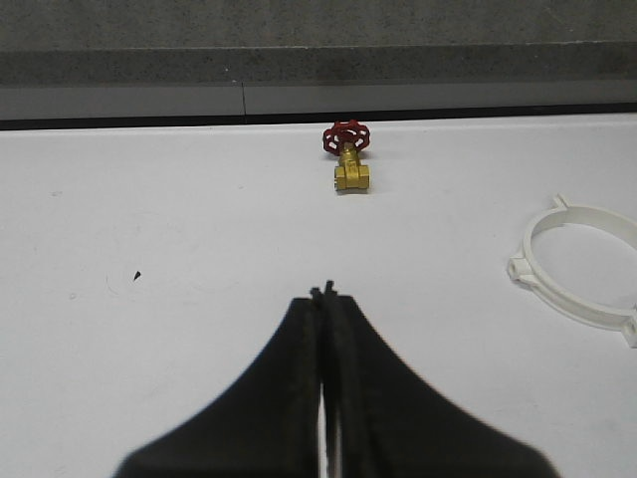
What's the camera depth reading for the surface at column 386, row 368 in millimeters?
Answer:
85 mm
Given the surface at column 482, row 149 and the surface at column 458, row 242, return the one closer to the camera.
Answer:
The surface at column 458, row 242
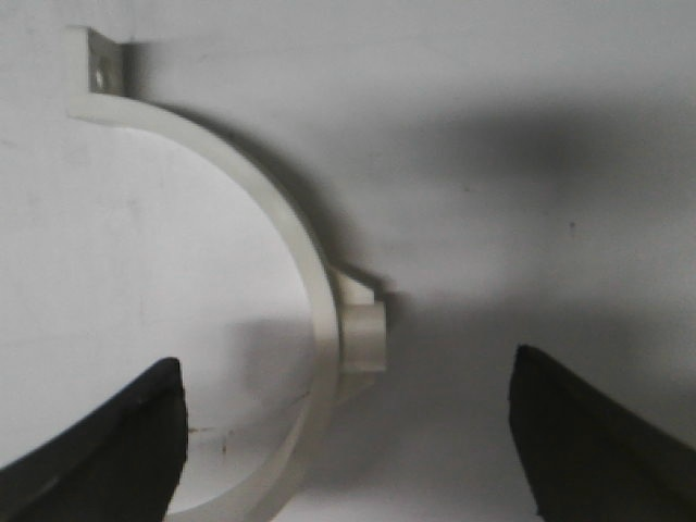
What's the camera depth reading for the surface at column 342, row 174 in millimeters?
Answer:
147 mm
